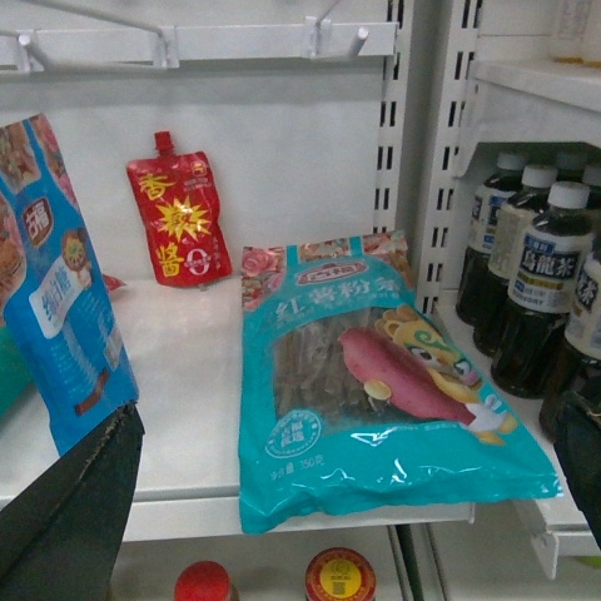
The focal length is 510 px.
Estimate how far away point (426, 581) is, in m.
0.631
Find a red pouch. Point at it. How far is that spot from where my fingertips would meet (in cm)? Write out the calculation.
Where the fingertips would meet: pixel (342, 427), depth ≈ 10.0 cm
Red pouch: pixel (172, 184), depth ≈ 57.6 cm
Ahead = object depth - fingertip depth = 57.6 - 10.0 = 47.6 cm
Right of the fingertips ≈ -15.3 cm
Down from the fingertips ≈ -17.0 cm
Straight-line distance = sqrt(ahead^2 + right^2 + down^2) = sqrt(47.6^2 + (-15.3)^2 + (-17.0)^2) = 52.8 cm
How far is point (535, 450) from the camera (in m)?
0.331
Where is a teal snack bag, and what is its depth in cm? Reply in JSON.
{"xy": [367, 413], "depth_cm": 35.1}
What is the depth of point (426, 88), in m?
0.582
